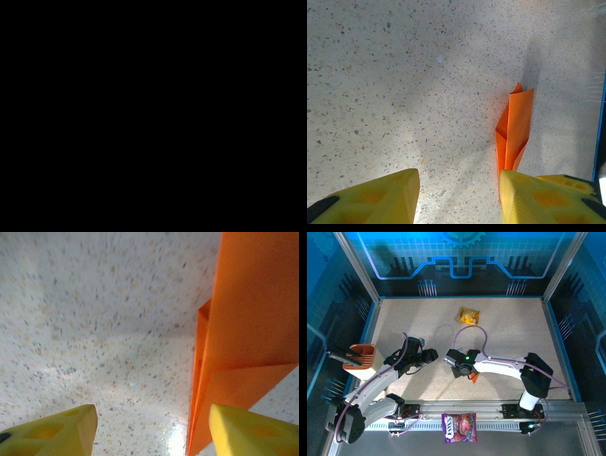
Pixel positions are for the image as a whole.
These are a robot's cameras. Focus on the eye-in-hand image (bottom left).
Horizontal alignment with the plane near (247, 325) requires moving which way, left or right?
right
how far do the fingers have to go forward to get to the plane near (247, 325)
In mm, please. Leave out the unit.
62
